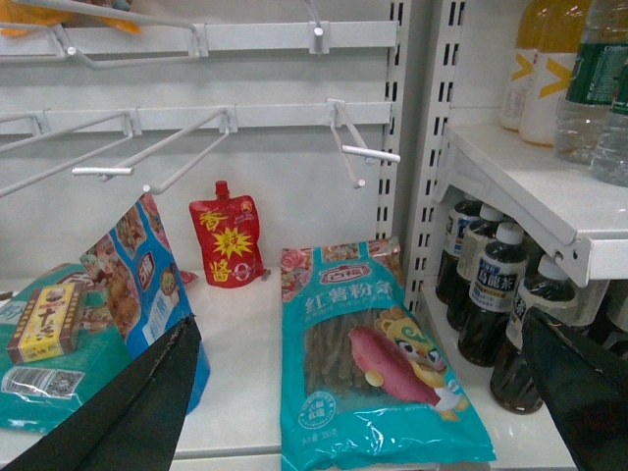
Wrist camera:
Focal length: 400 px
Operator: Is pixel (592, 183) or is pixel (97, 428) the farther one from the camera? Use a full sentence.
Robot: For pixel (592, 183) versus pixel (97, 428), the deeper object is pixel (592, 183).
Operator: Is pixel (375, 455) farther from the camera than pixel (281, 319), or is it the other way around? Use a full sentence.
Robot: Seen from the camera, of pixel (375, 455) and pixel (281, 319) the further one is pixel (281, 319).
Operator: Depth estimate for pixel (560, 139), please. Answer in m. No need to be exact. Use a full sentence.
Robot: Measured from the camera, pixel (560, 139) is 0.42 metres away.
Operator: Depth estimate for pixel (585, 76), please. Answer in m. No need to be exact. Use a full sentence.
Robot: The camera depth at pixel (585, 76) is 0.38 metres.
Operator: depth from camera for pixel (364, 295)
Answer in m. No need to be exact. Use a full sentence.
Robot: Seen from the camera, pixel (364, 295) lies at a depth of 0.53 metres.
